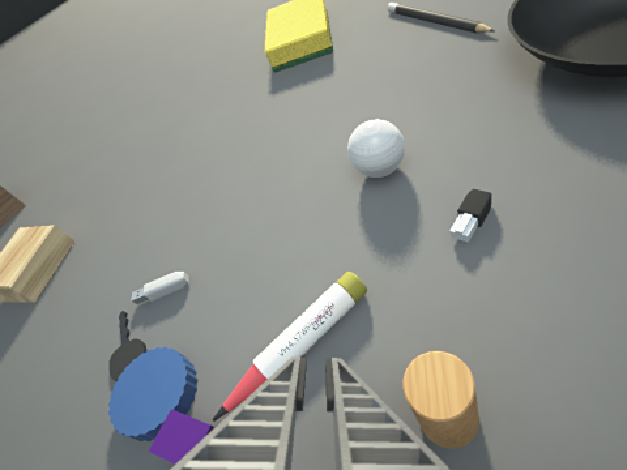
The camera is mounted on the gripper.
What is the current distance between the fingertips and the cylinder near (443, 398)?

5.3 cm.

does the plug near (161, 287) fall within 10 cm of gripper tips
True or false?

False.

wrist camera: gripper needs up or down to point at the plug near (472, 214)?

Up.

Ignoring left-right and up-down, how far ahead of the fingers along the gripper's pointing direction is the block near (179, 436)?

5.8 cm.

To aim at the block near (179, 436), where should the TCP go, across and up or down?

Left 7.5 cm and down 6.8 cm.

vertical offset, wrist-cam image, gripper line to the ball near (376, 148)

Up 9.5 cm.

